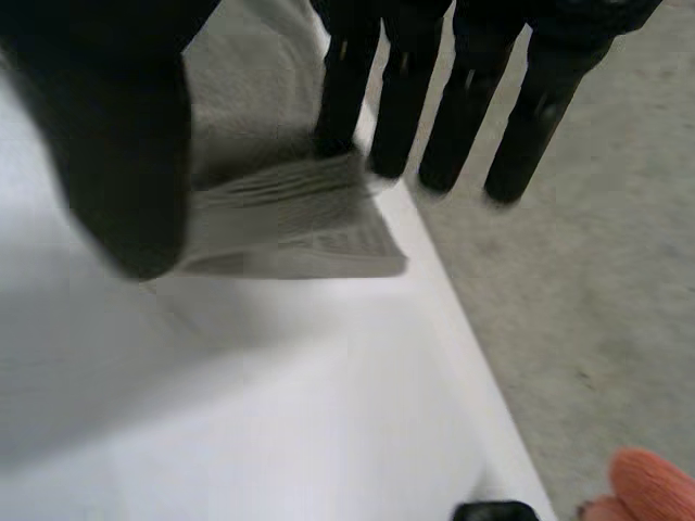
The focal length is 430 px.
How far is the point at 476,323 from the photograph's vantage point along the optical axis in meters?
0.618

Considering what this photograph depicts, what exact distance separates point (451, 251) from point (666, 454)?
358mm

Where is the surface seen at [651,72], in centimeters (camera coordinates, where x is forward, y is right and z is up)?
(52.6, 38.1, 23.0)

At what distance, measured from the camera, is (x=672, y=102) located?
0.515m

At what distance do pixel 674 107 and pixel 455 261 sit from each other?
1.064 ft

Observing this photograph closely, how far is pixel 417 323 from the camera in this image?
434 mm

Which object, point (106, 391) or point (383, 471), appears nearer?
point (106, 391)

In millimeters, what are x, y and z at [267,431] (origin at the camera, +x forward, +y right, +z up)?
(201, -36, -82)

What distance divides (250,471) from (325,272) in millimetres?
155

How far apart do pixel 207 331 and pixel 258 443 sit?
0.056 metres

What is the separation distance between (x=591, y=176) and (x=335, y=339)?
0.452m

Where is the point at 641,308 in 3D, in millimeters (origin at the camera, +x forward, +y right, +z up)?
(523, 367, -64)

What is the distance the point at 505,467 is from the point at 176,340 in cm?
42.7

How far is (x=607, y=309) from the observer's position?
1.771 feet

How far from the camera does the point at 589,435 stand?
54.5cm

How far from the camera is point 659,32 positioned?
1.717 ft

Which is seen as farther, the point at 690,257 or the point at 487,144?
the point at 487,144

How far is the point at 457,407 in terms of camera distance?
0.423 metres

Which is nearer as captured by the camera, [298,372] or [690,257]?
[298,372]

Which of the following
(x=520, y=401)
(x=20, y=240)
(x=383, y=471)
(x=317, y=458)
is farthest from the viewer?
(x=520, y=401)

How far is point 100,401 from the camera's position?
0.476 feet

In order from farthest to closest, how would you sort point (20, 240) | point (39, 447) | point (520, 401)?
point (520, 401), point (20, 240), point (39, 447)

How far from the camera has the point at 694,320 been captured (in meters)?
0.498
